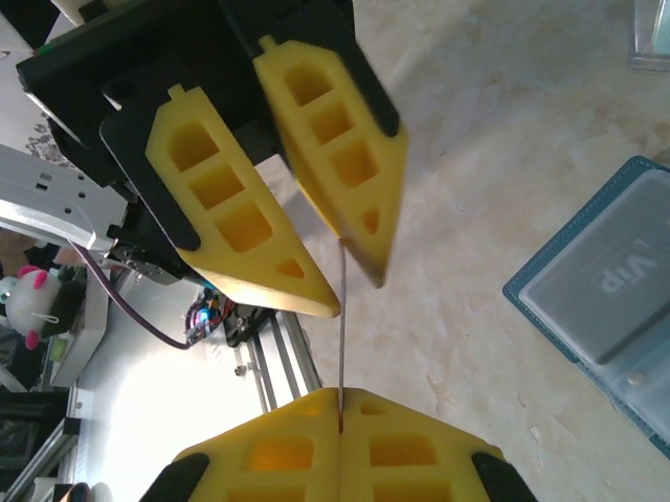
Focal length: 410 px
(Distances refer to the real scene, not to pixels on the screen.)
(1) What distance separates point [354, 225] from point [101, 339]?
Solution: 32.8 inches.
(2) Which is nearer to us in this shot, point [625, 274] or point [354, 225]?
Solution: Point [354, 225].
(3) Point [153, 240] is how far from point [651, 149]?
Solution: 15.3 inches.
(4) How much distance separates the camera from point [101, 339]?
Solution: 30.7 inches.
